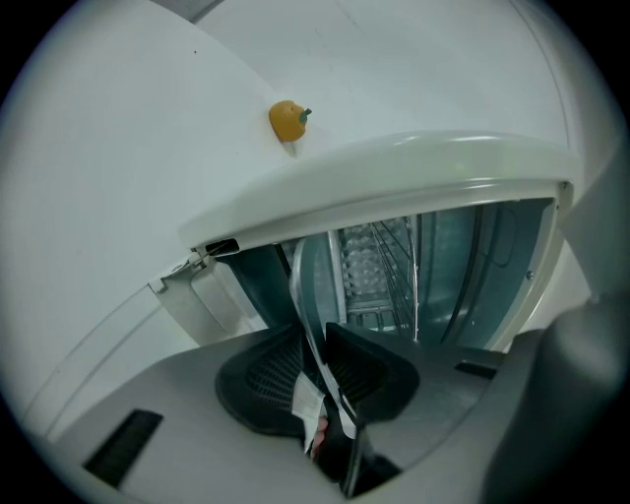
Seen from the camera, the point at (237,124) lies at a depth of 0.161 meters.
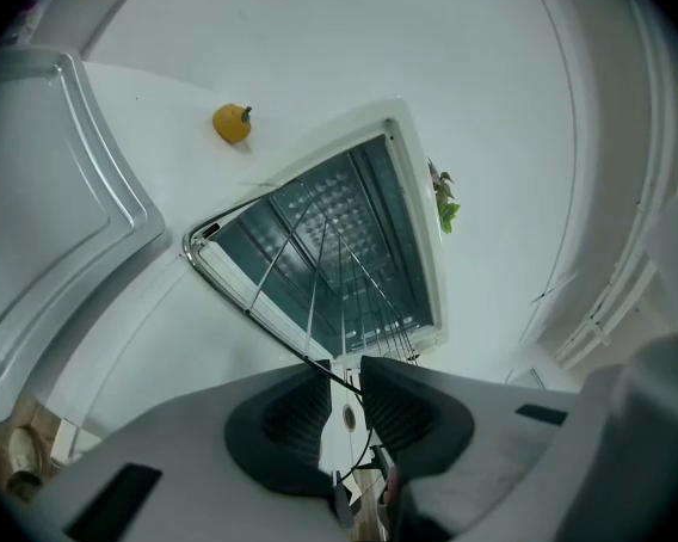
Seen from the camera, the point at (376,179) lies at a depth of 0.211 meters.
